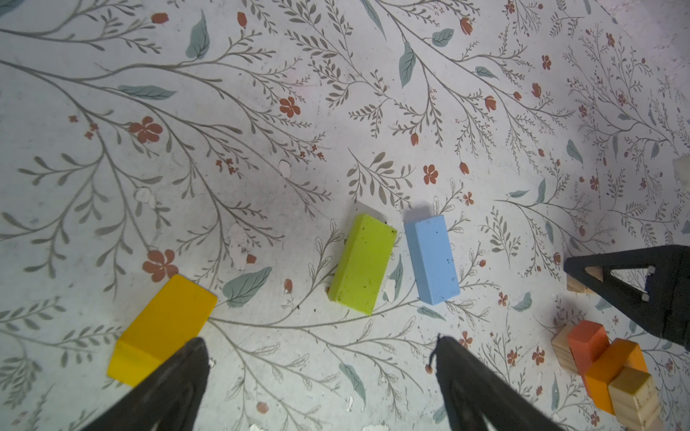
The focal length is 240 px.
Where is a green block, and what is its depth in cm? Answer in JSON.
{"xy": [362, 263], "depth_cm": 16.7}
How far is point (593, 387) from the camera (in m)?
0.203
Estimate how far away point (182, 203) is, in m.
0.149
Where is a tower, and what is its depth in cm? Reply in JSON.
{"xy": [605, 369], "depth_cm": 20.2}
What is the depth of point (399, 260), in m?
0.194
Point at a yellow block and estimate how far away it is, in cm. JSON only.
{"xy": [164, 324], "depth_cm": 12.5}
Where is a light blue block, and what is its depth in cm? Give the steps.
Position in the image: (431, 259)
Opposite edges: (412, 265), (452, 256)
Span in pixels = √((452 − 412)² + (265 − 256)²) = 41 px
Real span ≈ 3.2 cm
Depth = focal length × real span / span in pixels = 240 × 3.2 / 41 = 18.7 cm
